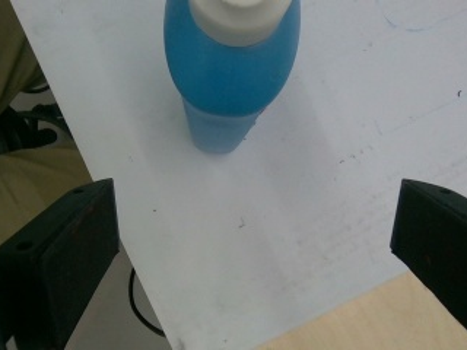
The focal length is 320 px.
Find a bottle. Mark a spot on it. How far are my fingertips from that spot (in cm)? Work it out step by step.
Where the fingertips would meet: pixel (249, 193), depth ≈ 11.2 cm
Bottle: pixel (229, 72), depth ≈ 11.2 cm
Ahead = object depth - fingertip depth = 11.2 - 11.2 = 0.0 cm
Right of the fingertips ≈ -0.7 cm
Down from the fingertips ≈ -4.3 cm
Total distance = √(ahead² + right² + down²) = √(0.0² + (-0.7)² + (-4.3)²) = 4.4 cm
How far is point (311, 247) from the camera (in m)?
0.28
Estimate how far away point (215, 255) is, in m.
0.28
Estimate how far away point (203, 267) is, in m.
0.28
